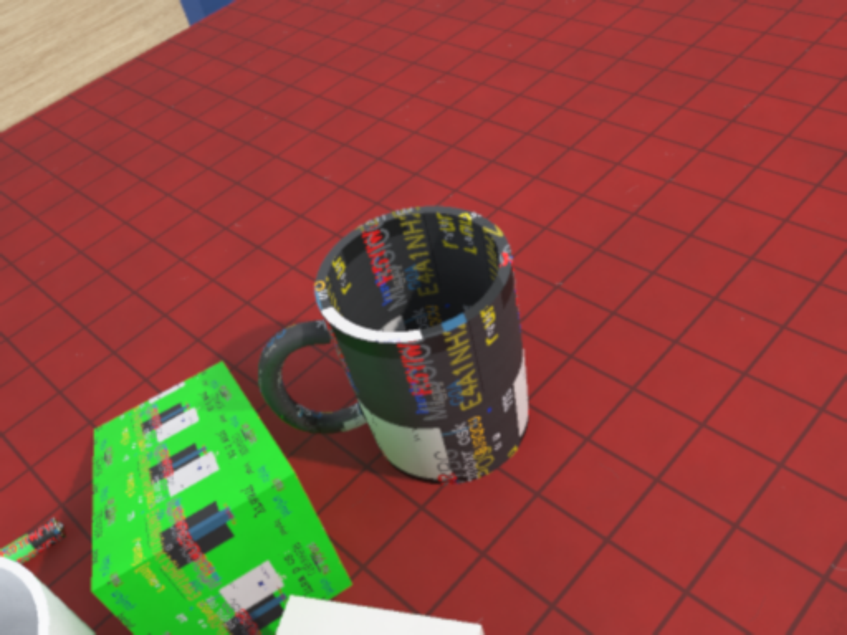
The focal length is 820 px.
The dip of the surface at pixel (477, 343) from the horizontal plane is 89 degrees.
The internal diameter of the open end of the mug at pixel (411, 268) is 0.07m.
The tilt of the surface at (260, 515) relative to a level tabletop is 90 degrees.
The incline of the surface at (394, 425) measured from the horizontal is 88 degrees.
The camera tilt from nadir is 46 degrees.
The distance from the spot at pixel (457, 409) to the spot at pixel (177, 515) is 0.11m.
